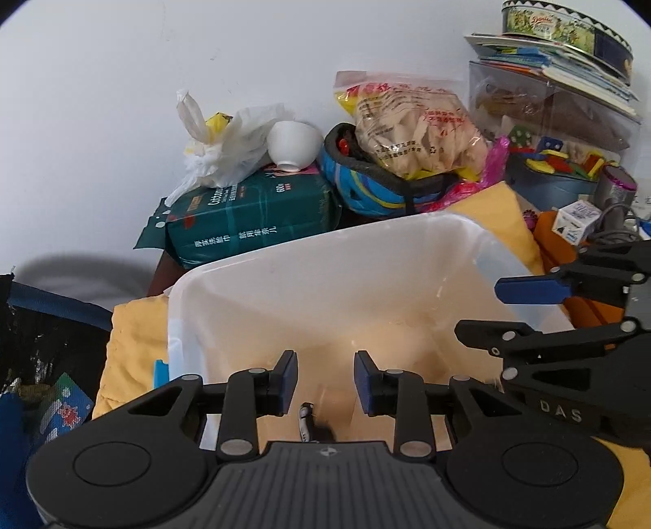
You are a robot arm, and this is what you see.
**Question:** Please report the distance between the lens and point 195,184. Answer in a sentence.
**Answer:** Its depth is about 43.9cm.

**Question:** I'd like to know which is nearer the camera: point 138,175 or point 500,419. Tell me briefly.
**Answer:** Point 500,419, it seems.

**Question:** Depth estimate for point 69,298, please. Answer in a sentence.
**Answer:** It's about 45.3cm away.

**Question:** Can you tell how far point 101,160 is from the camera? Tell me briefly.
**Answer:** 46.2cm from the camera.

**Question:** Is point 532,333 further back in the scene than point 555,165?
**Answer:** nope

